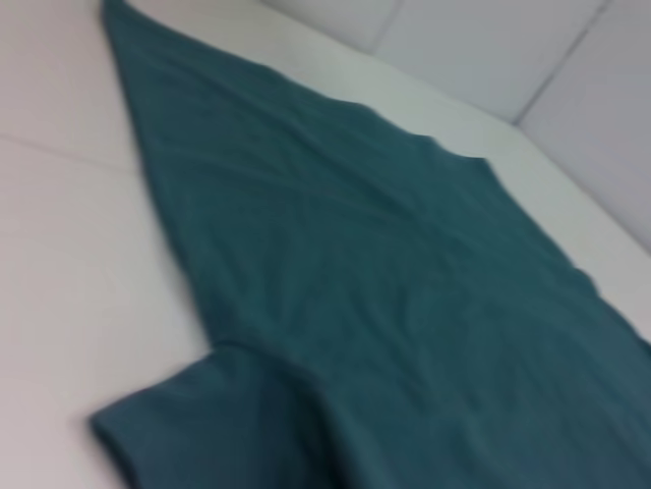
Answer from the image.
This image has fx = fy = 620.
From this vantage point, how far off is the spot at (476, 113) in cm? 116.0 centimeters
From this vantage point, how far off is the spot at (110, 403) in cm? 24.1 centimeters
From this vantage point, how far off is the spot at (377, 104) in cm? 83.0 centimeters
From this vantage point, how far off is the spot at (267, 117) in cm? 57.0 centimeters
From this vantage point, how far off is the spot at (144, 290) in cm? 30.4 centimeters
